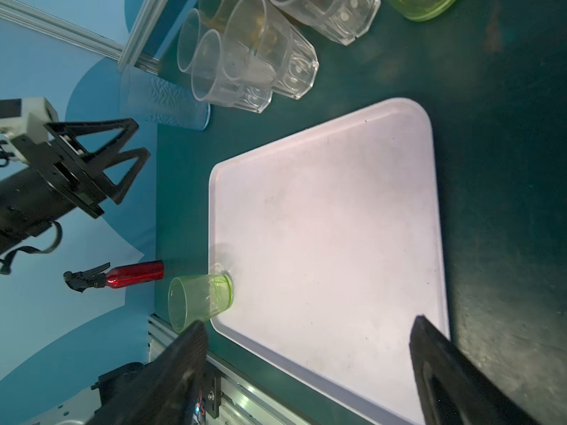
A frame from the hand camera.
i need the depth for the spot at pixel (293, 399)
Give it in inches. Roughly is fine. Write numbers in words.
=> Twelve inches.
How far would I have to move to get from the spot at pixel (347, 363) to the spot at pixel (309, 412) in a straight line in inches? Roughly is fine. Write numbers in words.
=> Four inches.
Are the camera and the spot at pixel (340, 79) separated by more than 4 inches? Reply YES or NO.
=> YES.
Say the depth of the spot at pixel (542, 286). Give it in inches. Roughly is fine. Write numbers in words.
=> Six inches.
Find out if the spot at pixel (309, 412) is farther than 5 inches from the camera
Reply YES or NO.
=> YES.
in the picture how much farther away the spot at pixel (347, 363) is than the spot at pixel (556, 228)
Give it in inches. Roughly is fine. Write numbers in words.
=> Four inches.
